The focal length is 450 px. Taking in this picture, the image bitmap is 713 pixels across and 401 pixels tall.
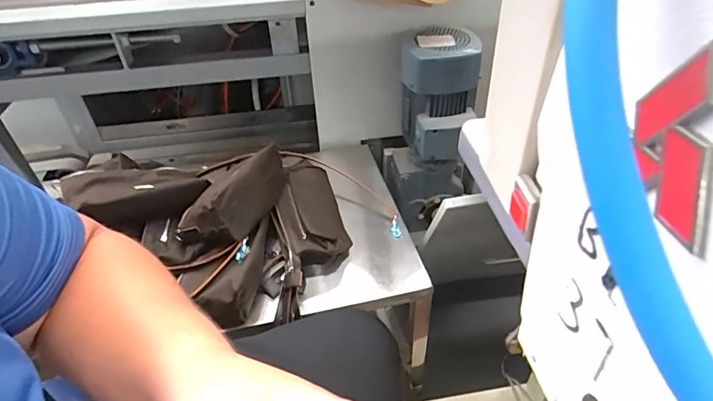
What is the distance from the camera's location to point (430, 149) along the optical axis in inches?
36.18

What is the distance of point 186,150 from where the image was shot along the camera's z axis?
5.155 ft

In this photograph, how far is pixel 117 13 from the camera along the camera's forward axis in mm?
913

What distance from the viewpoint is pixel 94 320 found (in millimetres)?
307

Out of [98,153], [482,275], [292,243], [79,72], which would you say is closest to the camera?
[292,243]

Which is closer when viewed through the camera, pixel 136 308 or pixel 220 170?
pixel 136 308

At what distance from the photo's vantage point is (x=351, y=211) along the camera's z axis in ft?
3.081

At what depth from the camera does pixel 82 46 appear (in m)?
0.945

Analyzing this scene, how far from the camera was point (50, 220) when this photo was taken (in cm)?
32.1

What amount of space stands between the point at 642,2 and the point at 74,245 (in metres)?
0.382

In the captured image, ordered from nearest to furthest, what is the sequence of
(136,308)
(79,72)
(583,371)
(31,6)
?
(583,371) → (136,308) → (31,6) → (79,72)

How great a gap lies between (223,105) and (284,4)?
0.730 m

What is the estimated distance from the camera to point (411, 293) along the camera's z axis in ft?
2.535

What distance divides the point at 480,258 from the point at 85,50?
3.461 feet

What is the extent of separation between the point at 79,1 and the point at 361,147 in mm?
651

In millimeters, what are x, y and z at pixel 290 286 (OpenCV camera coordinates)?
(-109, 142, 744)

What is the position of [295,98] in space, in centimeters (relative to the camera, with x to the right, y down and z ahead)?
(-21.8, -36.5, 161.0)

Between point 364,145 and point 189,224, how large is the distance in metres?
0.481

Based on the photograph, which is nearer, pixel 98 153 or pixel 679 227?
pixel 679 227

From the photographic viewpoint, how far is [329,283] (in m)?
0.799

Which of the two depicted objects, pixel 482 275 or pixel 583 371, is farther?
pixel 482 275

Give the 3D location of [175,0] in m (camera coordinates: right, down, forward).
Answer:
(-0.370, -0.408, 0.920)

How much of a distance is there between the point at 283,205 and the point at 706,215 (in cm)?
82.5
